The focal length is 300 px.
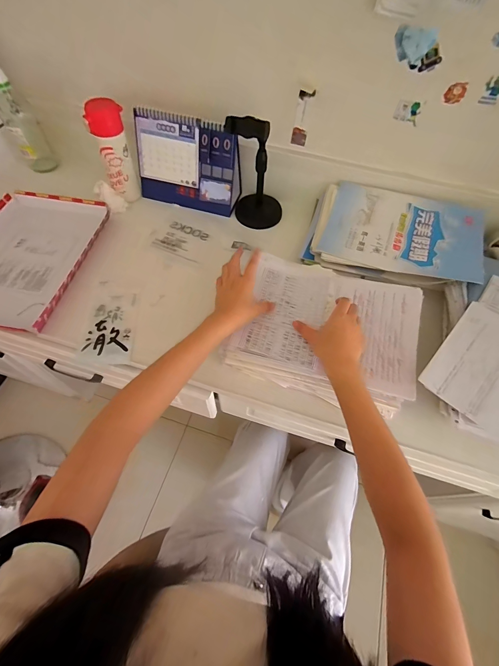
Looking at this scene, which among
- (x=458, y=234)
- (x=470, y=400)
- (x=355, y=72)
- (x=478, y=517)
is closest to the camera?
(x=470, y=400)

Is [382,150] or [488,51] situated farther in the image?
[382,150]

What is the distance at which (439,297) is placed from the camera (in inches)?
22.56

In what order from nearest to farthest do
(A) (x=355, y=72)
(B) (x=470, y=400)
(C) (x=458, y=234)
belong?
(B) (x=470, y=400), (A) (x=355, y=72), (C) (x=458, y=234)

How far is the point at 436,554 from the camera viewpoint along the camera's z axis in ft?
0.914

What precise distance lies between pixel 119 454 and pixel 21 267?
20.24 inches

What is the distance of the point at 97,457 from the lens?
306mm

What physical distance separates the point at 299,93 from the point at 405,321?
1.547 ft

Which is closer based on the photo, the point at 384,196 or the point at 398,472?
the point at 398,472

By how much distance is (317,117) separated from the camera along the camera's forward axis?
0.600 metres

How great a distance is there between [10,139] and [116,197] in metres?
0.294

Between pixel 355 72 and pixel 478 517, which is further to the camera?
pixel 478 517

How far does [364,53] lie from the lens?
0.502 meters

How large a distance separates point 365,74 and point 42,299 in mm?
717

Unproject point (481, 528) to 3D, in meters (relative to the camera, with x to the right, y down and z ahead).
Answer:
(0.783, 0.661, 1.026)

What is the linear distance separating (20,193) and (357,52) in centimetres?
73.7

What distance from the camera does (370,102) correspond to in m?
0.556

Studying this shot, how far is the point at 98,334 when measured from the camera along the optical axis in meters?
0.554

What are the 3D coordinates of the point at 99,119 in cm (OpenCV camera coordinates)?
(-28.9, -41.1, 58.6)

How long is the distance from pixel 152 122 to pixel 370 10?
423 millimetres

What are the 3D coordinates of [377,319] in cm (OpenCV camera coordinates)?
(21.9, -2.4, 51.9)

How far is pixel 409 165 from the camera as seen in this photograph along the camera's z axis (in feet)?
2.046

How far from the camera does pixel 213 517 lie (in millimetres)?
579
